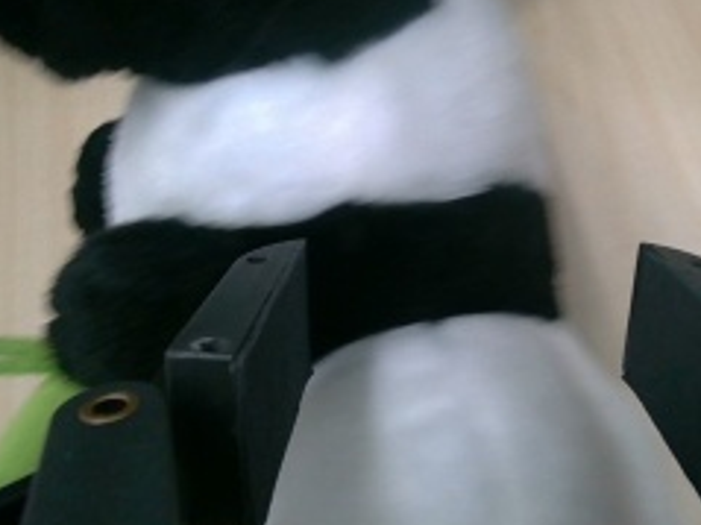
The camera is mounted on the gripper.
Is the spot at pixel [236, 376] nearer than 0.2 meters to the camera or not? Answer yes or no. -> yes
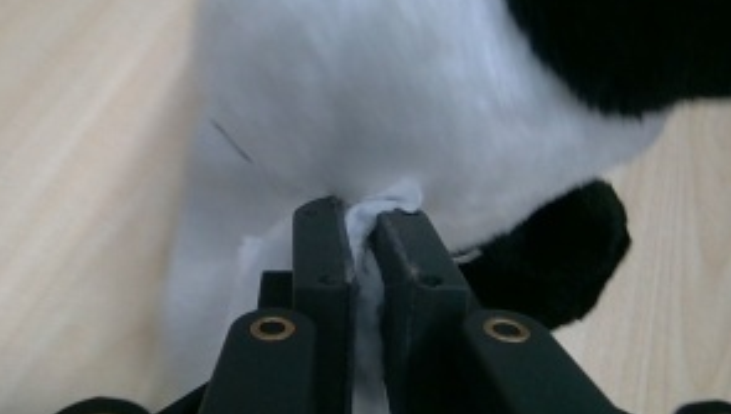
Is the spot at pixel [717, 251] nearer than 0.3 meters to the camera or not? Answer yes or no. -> yes
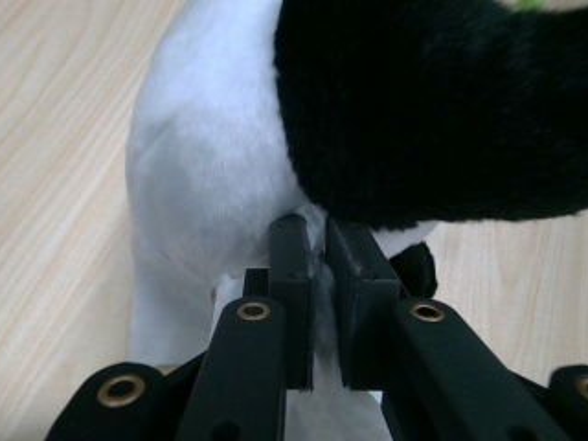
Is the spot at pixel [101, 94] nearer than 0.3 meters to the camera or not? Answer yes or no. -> yes
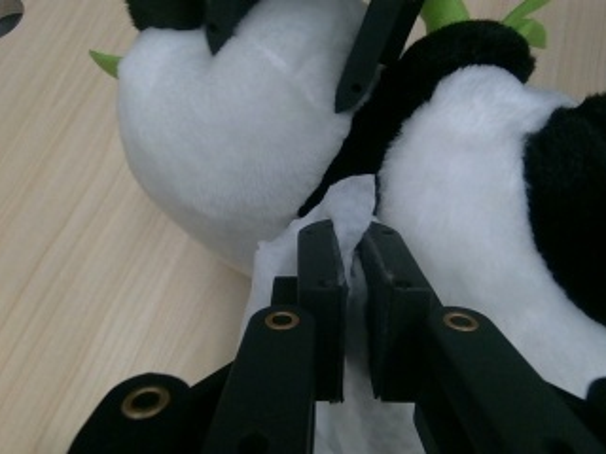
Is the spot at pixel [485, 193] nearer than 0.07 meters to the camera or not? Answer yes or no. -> no
